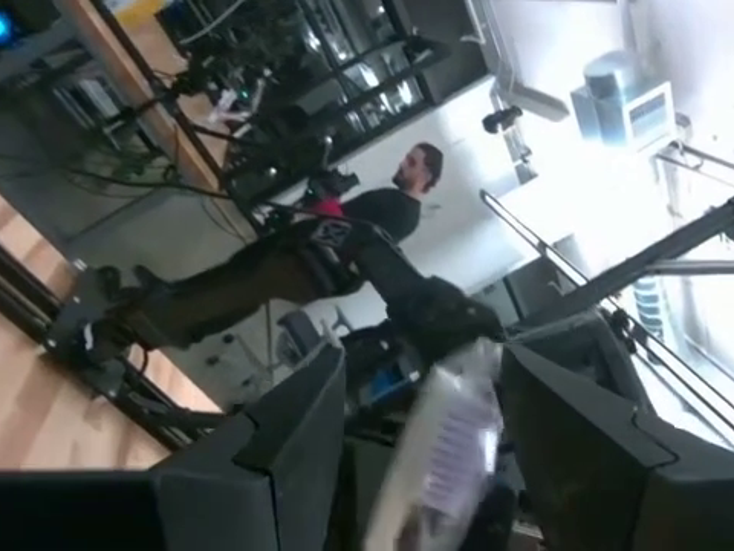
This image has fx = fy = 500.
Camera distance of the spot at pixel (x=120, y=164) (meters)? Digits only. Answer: 2.75
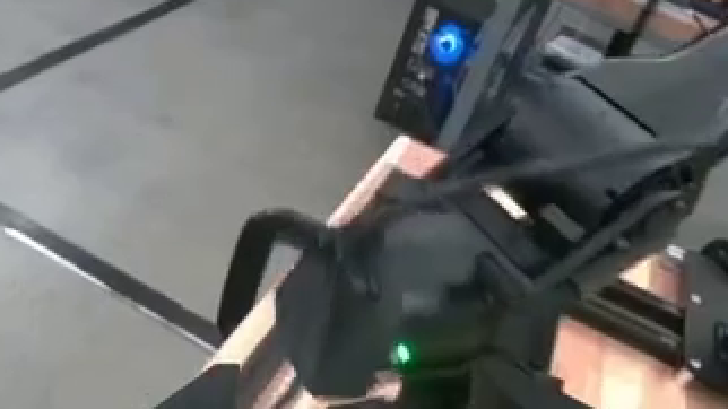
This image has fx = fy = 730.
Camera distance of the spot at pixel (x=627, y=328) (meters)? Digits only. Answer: 0.70
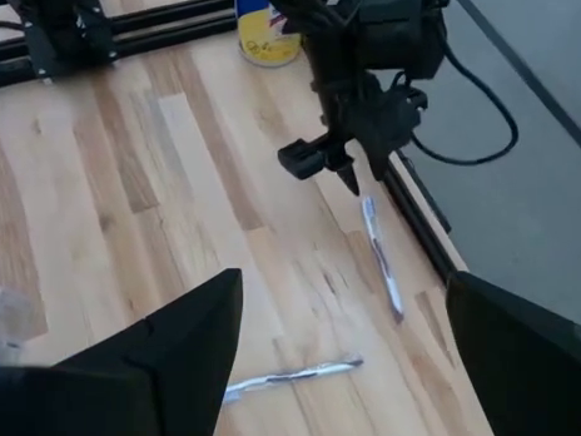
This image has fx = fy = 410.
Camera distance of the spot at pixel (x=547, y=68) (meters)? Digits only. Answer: 1.97
